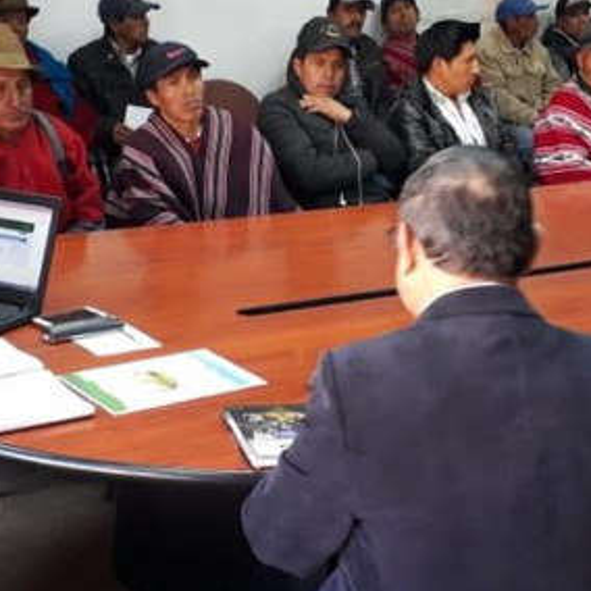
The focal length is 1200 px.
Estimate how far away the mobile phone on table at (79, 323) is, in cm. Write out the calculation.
Edges: (42, 336), (121, 320)
Physical size ~ 15.0 cm
Size in the image = sqrt((121 - 42)**2 + (336 - 320)**2) = 81 px
Distance from the camera = focal length * physical size / size in the image = 1200 * 15.0 / 81 = 222.2 cm
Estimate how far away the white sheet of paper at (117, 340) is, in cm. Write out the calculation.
Edges: (73, 341), (161, 346)
Physical size ~ 16.1 cm
Size in the image = sqrt((161 - 73)**2 + (346 - 341)**2) = 88 px
Distance from the camera = focal length * physical size / size in the image = 1200 * 16.1 / 88 = 219.5 cm
